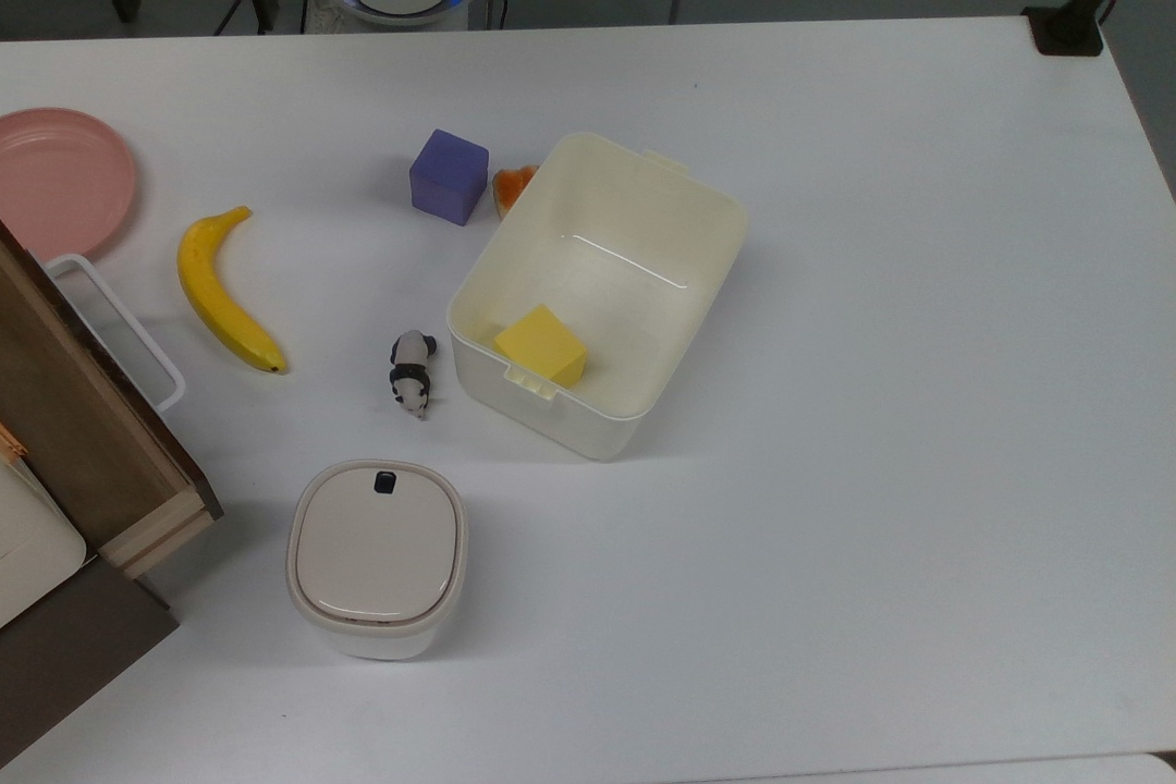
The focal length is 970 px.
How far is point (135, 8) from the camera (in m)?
0.623
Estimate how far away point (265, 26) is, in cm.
60.2
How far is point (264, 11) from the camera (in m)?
0.595
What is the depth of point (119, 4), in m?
0.606
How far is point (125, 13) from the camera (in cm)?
61.2
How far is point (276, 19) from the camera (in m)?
0.600
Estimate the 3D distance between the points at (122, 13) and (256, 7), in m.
0.092
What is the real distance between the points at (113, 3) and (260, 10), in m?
0.097
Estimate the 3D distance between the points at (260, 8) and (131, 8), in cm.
9.3
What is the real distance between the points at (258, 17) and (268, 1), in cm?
1.3
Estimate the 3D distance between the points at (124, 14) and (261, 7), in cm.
9.4
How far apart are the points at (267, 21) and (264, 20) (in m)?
0.004
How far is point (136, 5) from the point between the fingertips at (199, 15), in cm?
4.3
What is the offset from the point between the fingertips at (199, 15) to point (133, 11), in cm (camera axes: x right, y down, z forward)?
-4.3, -0.4, 0.2
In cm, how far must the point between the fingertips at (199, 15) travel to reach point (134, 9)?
4.3
